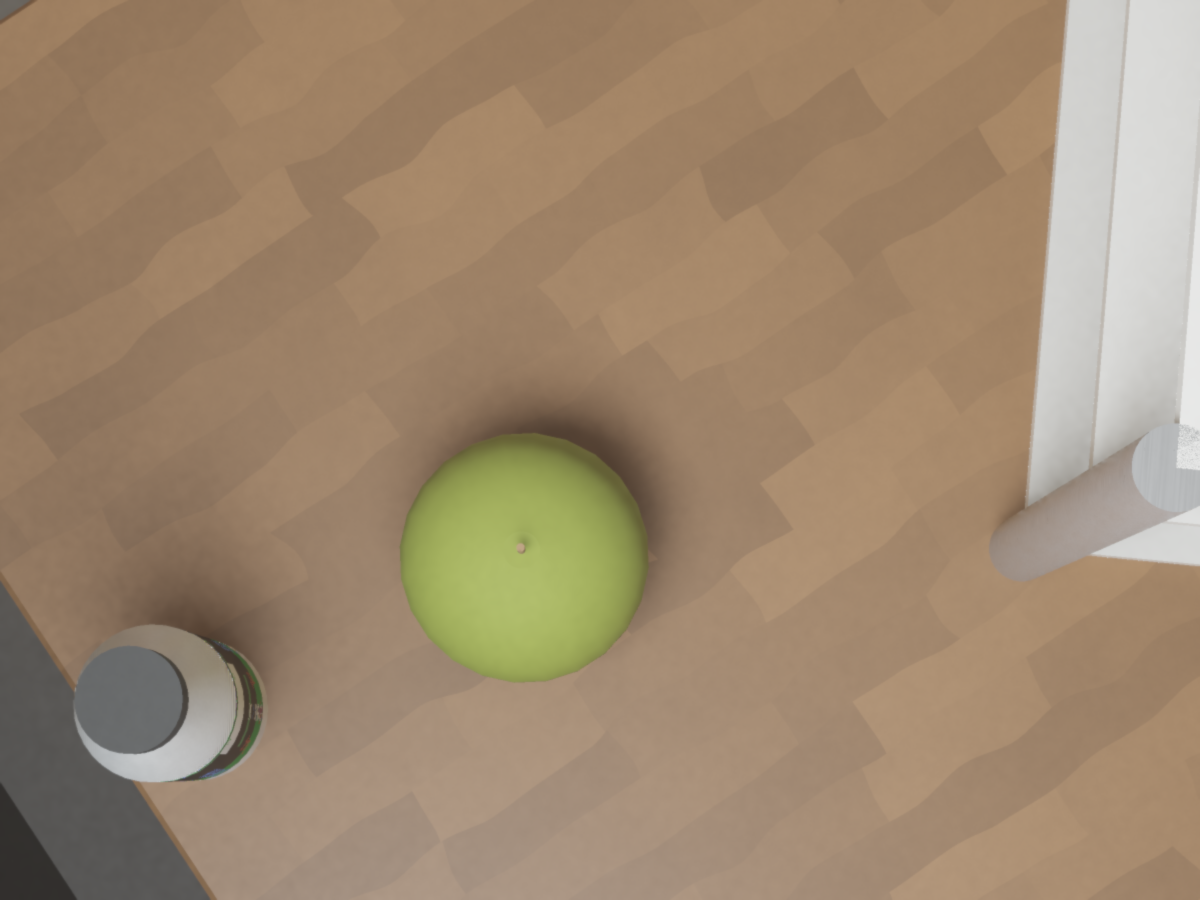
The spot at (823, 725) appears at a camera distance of 98.6 centimetres.
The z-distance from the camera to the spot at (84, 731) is 84.3 centimetres.
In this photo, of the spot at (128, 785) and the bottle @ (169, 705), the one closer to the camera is the bottle @ (169, 705).
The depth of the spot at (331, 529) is 99.3 centimetres.
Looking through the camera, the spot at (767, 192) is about 100.4 centimetres away.
